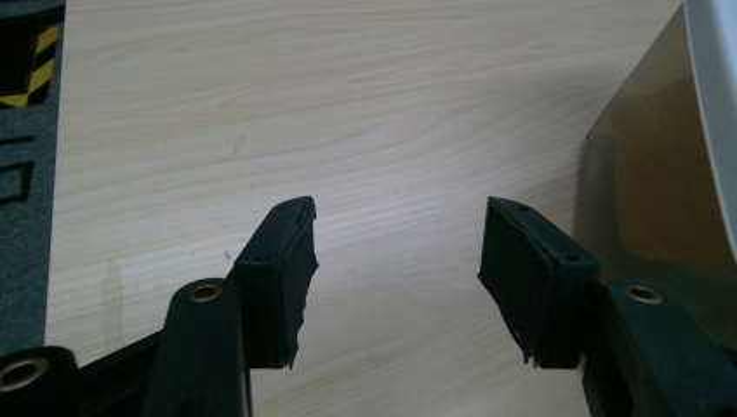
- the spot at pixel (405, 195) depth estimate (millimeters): 248
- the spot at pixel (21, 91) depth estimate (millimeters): 1031
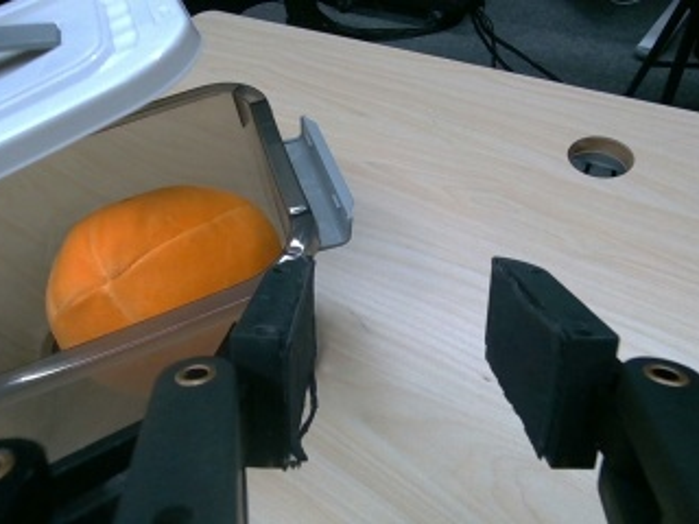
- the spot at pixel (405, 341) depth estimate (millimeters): 306
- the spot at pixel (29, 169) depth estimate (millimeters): 280
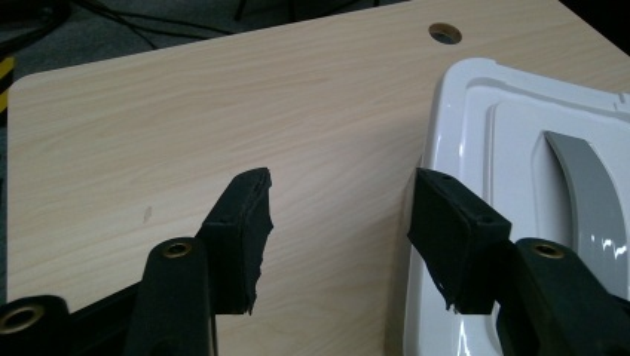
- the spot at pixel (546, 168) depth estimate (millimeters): 194
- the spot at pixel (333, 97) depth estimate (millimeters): 385
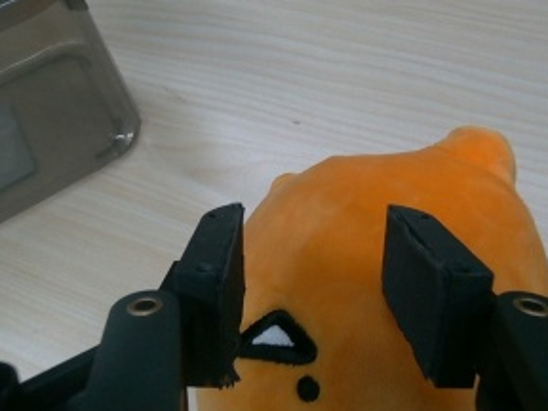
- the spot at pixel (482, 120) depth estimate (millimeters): 262
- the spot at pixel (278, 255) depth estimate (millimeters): 127
